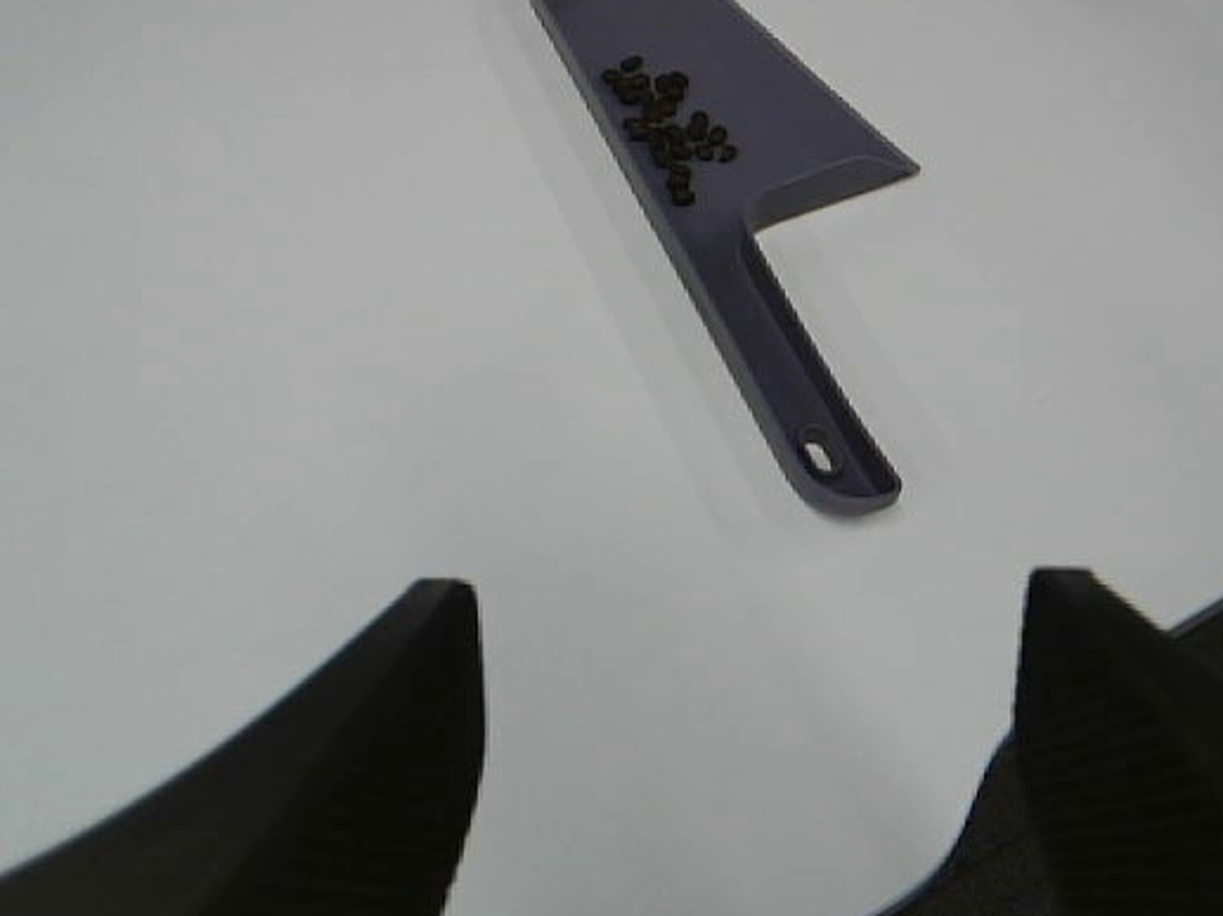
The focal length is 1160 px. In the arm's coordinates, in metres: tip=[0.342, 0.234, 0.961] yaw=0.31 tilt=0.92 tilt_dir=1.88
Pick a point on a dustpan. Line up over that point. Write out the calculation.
Dustpan: at (727, 145)
Going straight down, the gripper lands at: (724, 904)
Gap right in the picture: about -0.001 m
Gap up in the picture: about 0.251 m
Picture right, in the arm's axes = (cos(yaw), sin(yaw)) = (cos(0.31), sin(0.31)) = (0.952, 0.305)
Picture up, in the arm's axes = (-sin(yaw), cos(yaw)) = (-0.305, 0.952)
Move = gap right * picture right + gap up * picture up = -0.001 * (0.952, 0.305) + 0.251 * (-0.305, 0.952) = (-0.078, 0.239) m
Goal = tip + move = (0.342, 0.234) + (-0.078, 0.239) = (0.264, 0.473) m
Length of the move = sqrt((-0.078)^2 + 0.239^2) = 0.251 m
Lined up to begin with (within 0.02 m)? 0.251 >= 0.02, so no
